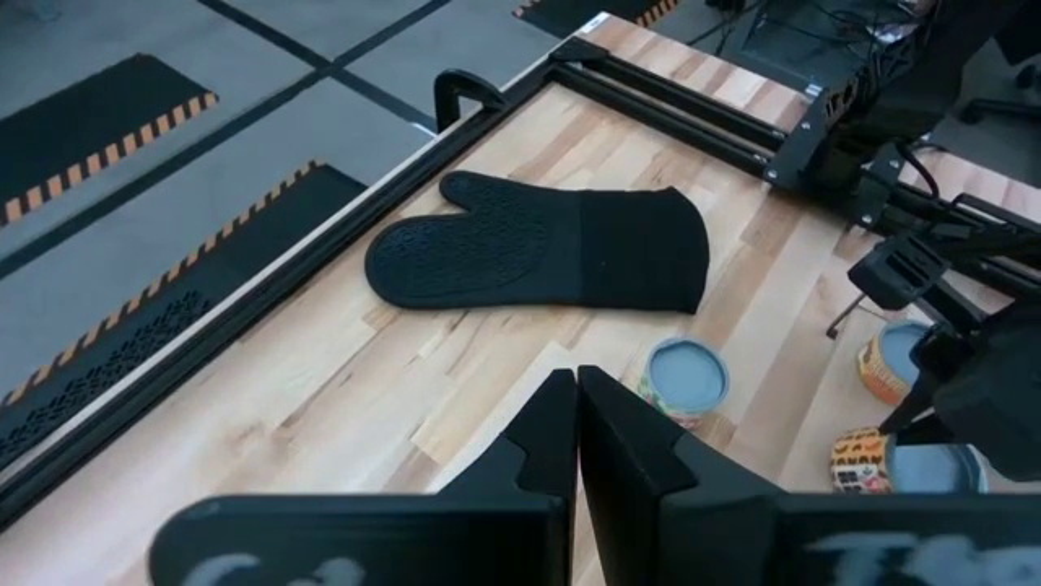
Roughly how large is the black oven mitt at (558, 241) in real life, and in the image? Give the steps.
True size ≈ 33.6 cm
Endpoints: (375, 239), (708, 244)
Size in pixels = √((708 − 375)² + (244 − 239)²) = 333 px
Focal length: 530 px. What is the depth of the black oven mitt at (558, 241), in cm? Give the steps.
Depth = focal length × true size / size in pixels = 530 × 33.6 / 333 = 53.5 cm
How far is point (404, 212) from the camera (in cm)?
57.0
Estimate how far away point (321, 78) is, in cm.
216.0
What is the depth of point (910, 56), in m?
0.446
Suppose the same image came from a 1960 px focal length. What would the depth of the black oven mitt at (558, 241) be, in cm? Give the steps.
Depth = focal length × true size / size in pixels = 1960 × 33.6 / 333 = 197.8 cm
